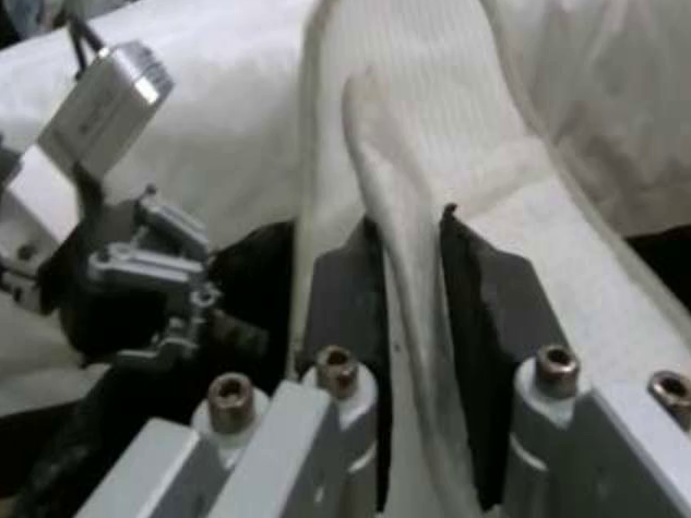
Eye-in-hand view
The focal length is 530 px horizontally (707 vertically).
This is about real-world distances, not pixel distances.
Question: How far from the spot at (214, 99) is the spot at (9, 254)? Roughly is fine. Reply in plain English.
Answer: Just about 267 mm.

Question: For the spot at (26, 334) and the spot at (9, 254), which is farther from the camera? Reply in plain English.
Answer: Probably the spot at (26, 334).

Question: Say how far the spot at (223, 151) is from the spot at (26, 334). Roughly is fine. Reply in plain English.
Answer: My estimate is 233 mm.

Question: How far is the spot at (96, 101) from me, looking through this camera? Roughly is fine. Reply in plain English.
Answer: About 234 mm.

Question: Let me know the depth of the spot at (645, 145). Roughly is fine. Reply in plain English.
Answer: Close to 503 mm.

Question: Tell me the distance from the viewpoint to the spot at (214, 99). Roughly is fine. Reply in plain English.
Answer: About 475 mm from the camera.

